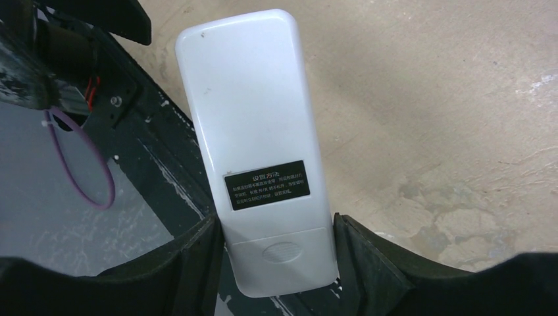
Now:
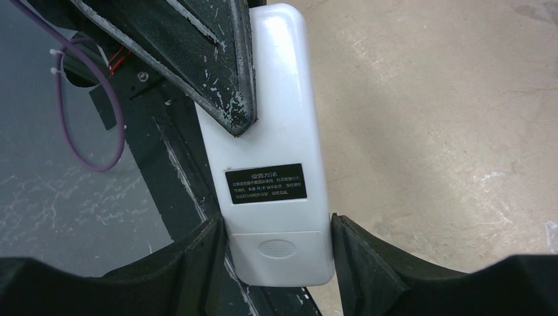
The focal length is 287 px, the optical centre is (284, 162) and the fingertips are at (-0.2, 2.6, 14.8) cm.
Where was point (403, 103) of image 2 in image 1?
[394, 29]
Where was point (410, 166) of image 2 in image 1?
[425, 105]
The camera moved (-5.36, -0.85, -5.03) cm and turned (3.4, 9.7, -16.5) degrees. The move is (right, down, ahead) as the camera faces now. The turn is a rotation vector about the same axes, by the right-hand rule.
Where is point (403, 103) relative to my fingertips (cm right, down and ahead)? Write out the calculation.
Same point in image 1: (394, 29)
Lens distortion: small
Without the rotation = (394, 29) rotated by (-3.4, -9.7, 16.5) degrees = (368, 83)
Parallax in x = 368 - 403 = -35 px
Pixels from centre = 368 - 284 = 84 px
Depth = (focal length * move right - pixels from centre * move ahead) / parallax = (287 * (-5.36) - 84 * (-5.03)) / (-35) = (-1538.32 - (-422.52)) / (-35) = -1115.8 / (-35) = 31.9 cm
Right of the camera = (x - centre x) * depth / focal length = (403 - 284) * 31.9 / 287 = 13.2 cm
Down from the camera = (y - centre y) * depth / focal length = (103 - 162) * 31.9 / 287 = -6.6 cm
Offset = (right, down, depth) - fingertips = (13.2, -6.6, 31.9) - (-0.2, 2.6, 14.8) = (13.4, -9.2, 17.1) cm
Between the fingers? no
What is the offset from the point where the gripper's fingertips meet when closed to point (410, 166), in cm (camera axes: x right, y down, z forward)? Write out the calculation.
Same point in image 1: (425, 105)
Lens distortion: small
Without the rotation = (425, 105) rotated by (-3.4, -9.7, 16.5) degrees = (376, 158)
Parallax in x = 376 - 410 = -34 px
Pixels from centre = 376 - 284 = 92 px
Depth = (focal length * move right - pixels from centre * move ahead) / parallax = (287 * (-5.36) - 92 * (-5.03)) / (-34) = (-1538.32 - (-462.76)) / (-34) = -1075.56 / (-34) = 31.6 cm
Right of the camera = (x - centre x) * depth / focal length = (410 - 284) * 31.6 / 287 = 13.9 cm
Down from the camera = (y - centre y) * depth / focal length = (166 - 162) * 31.6 / 287 = 0.4 cm
Offset = (right, down, depth) - fingertips = (13.9, 0.4, 31.6) - (-0.2, 2.6, 14.8) = (14.1, -2.2, 16.8) cm
Between the fingers? no
